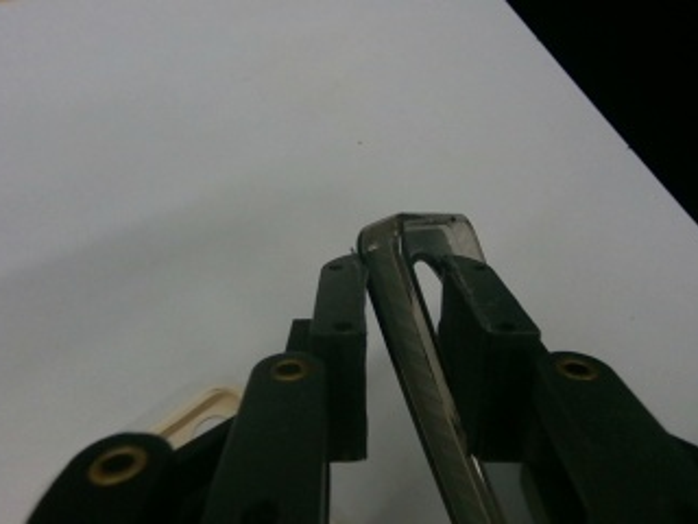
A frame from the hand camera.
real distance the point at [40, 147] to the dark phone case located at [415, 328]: 21 centimeters
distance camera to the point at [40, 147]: 22 centimeters
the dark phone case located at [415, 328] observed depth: 9 centimeters
